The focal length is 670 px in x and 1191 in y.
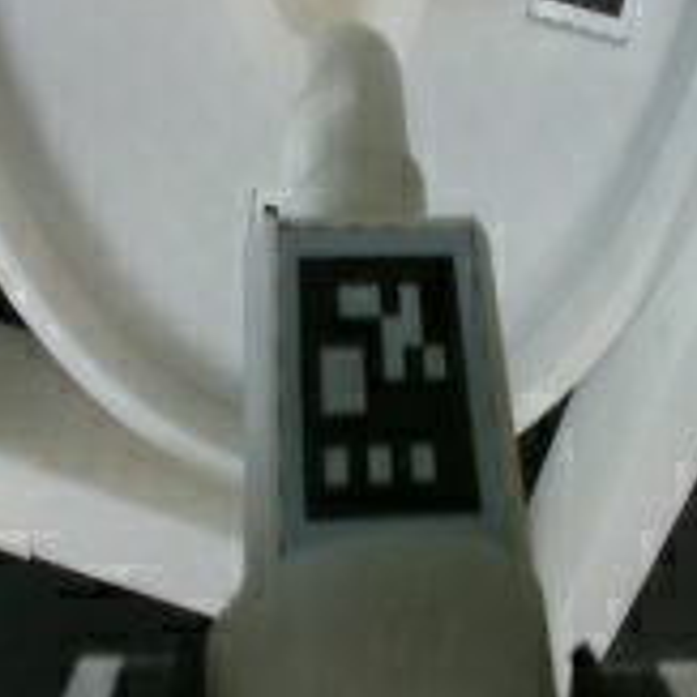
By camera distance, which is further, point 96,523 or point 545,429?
point 545,429

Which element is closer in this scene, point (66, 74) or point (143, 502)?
point (66, 74)

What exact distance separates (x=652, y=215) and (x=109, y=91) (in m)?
0.14

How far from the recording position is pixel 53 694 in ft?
0.85

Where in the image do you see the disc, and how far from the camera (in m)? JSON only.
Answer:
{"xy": [113, 138], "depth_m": 0.174}

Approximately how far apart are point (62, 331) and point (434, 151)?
10.2 cm

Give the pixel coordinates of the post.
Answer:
(378, 438)

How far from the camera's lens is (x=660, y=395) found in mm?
176

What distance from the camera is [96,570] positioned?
192 mm

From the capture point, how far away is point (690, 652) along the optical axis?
260mm

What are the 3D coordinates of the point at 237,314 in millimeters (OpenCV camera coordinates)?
(-32, -5, 192)

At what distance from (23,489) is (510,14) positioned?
0.474 ft

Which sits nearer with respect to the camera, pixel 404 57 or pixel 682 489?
pixel 404 57

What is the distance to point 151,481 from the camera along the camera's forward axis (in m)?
0.19

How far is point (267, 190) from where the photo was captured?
18.0cm

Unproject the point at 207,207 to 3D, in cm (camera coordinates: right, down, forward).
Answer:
(-3.8, -2.1, 18.1)

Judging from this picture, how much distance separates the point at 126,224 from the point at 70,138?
0.02m

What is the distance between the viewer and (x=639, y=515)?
0.615 feet

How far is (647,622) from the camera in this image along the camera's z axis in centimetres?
25.3
